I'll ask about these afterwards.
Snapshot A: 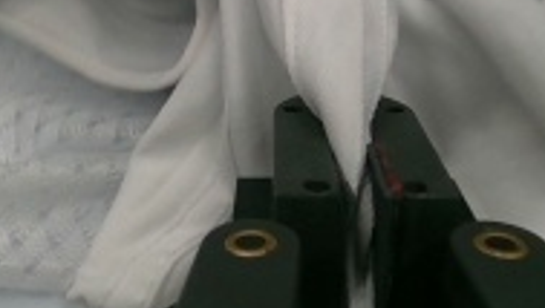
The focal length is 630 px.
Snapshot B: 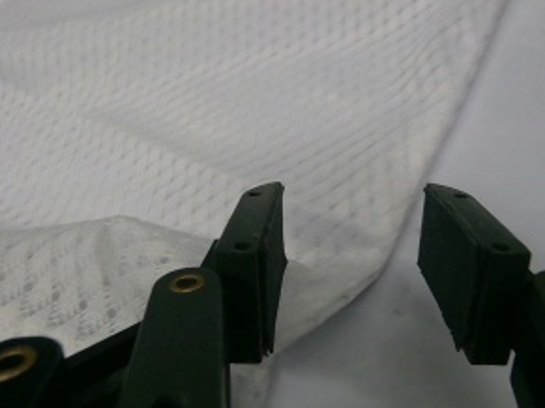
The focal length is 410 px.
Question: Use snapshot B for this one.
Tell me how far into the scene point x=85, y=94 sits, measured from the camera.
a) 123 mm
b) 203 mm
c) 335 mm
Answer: b)

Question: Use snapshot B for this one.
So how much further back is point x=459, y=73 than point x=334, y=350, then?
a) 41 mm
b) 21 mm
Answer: a)

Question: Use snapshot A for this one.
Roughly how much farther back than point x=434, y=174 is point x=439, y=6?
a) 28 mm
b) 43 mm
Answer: a)

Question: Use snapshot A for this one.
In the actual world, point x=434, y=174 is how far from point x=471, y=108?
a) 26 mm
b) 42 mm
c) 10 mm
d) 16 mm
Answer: b)

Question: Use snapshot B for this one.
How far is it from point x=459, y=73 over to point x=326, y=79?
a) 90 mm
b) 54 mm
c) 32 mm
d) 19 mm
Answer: b)

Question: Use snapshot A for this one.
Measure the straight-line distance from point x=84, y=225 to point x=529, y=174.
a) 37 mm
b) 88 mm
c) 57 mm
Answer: b)

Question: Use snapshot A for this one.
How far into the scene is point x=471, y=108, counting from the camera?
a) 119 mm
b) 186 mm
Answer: a)

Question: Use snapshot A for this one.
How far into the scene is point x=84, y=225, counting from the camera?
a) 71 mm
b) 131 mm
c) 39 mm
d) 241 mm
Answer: b)

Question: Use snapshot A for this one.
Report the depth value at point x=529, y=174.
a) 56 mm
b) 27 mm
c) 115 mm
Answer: c)

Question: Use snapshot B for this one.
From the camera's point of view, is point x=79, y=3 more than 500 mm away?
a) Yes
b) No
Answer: b)

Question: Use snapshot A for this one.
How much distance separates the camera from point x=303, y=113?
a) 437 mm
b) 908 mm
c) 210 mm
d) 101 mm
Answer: d)

